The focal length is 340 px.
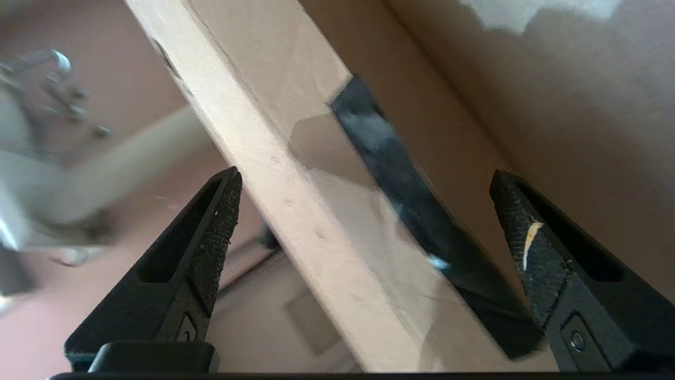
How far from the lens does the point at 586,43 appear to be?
0.126m

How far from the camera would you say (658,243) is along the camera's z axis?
0.487 feet

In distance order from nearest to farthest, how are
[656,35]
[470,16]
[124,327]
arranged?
1. [124,327]
2. [656,35]
3. [470,16]

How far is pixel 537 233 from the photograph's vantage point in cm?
9.0

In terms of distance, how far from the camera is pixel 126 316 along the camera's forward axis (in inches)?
2.58

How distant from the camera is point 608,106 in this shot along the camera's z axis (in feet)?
0.437

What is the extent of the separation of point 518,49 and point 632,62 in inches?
1.83

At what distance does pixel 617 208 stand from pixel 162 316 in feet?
0.613

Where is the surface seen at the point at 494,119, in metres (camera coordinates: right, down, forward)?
(0.087, -0.040, 0.187)

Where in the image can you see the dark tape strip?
[401,174]

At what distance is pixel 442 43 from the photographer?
0.189 meters

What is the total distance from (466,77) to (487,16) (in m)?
0.036

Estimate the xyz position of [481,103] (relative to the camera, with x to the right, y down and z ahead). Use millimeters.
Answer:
(80, -49, 190)

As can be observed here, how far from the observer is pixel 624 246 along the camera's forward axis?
6.42 inches

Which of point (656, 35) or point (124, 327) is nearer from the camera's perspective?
point (124, 327)

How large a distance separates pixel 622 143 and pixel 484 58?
7.3 cm

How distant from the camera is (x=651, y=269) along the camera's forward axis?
0.159 m

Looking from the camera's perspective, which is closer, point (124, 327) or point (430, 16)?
point (124, 327)
